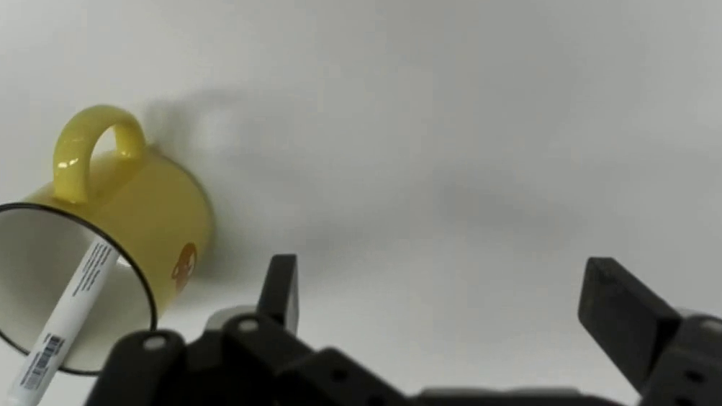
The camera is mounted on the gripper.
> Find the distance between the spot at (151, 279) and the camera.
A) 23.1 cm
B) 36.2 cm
A
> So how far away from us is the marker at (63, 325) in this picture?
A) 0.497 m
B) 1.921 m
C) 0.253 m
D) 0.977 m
C
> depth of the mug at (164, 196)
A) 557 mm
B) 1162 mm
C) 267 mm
C
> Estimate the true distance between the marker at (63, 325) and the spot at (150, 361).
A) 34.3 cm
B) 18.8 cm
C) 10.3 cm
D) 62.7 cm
B
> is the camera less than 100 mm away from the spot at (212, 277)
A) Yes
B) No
B
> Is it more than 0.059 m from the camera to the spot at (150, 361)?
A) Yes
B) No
A
